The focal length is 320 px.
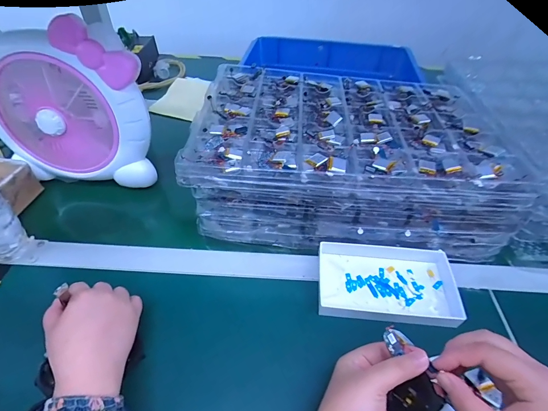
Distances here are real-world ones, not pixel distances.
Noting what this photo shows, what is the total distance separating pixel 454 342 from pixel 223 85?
0.498 meters

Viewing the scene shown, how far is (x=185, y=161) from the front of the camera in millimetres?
396

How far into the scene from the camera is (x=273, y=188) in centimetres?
40.9

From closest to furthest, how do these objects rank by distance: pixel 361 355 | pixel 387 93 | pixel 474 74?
pixel 361 355, pixel 387 93, pixel 474 74

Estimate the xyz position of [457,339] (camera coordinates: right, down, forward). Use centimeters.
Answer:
(15.7, 11.5, 27.3)

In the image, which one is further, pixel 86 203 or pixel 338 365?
pixel 86 203

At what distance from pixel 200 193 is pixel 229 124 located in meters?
0.118

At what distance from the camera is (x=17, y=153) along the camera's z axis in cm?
53.3

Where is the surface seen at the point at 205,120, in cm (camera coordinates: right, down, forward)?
(-10.2, -12.6, 47.3)

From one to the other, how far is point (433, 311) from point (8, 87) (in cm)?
67.9

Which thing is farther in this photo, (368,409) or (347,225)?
(347,225)

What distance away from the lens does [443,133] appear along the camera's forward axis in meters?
0.460

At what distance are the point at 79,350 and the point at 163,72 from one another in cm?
77.0

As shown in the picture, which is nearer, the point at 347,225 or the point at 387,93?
the point at 347,225

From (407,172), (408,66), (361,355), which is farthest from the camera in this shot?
(408,66)

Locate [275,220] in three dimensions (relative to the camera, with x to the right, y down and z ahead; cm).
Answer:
(0.3, 2.1, 45.5)

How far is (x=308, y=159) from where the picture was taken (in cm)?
41.8

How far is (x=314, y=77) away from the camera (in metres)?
0.598

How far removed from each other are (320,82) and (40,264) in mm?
539

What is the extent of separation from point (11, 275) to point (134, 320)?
0.221 metres

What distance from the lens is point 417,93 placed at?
573 mm

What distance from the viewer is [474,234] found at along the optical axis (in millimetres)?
436

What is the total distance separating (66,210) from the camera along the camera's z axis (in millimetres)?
618
